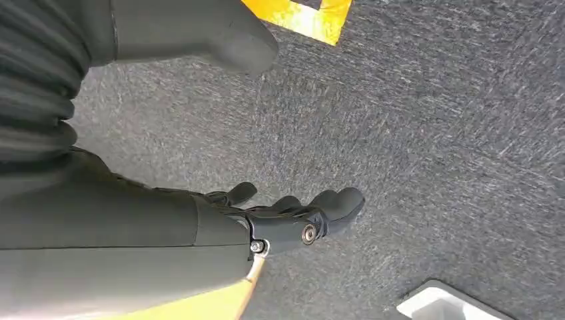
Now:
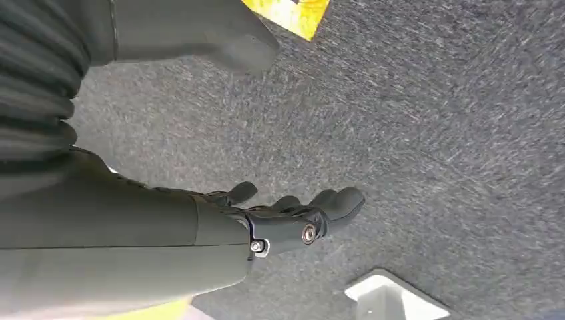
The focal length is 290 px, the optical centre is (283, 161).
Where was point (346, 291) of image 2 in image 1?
[398, 307]
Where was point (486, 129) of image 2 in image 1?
[543, 114]
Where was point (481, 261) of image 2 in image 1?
[555, 265]
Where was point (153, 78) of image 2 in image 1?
[185, 103]
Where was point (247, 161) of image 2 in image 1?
[281, 175]
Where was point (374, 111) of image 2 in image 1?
[409, 109]
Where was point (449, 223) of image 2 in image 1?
[510, 224]
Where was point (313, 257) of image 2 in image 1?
[358, 271]
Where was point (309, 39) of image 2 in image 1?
[334, 43]
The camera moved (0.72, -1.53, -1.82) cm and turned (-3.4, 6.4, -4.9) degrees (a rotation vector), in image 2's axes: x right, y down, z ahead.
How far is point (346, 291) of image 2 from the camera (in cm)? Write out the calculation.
Match in image 1: (398, 307)
Lens distortion: small
Without the rotation = (398, 307) rotated by (3.4, -6.4, 4.9) degrees = (348, 289)
Parallax in x = 348 − 346 = 2 px, too small to triangulate
Estimated depth ≈ 124.5 cm
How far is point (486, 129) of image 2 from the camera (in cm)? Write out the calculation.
Match in image 1: (543, 114)
Lens distortion: small
Without the rotation = (543, 114) rotated by (3.4, -6.4, 4.9) degrees = (495, 120)
Parallax in x = 495 − 486 = 9 px, too small to triangulate
Estimated depth ≈ 64.0 cm
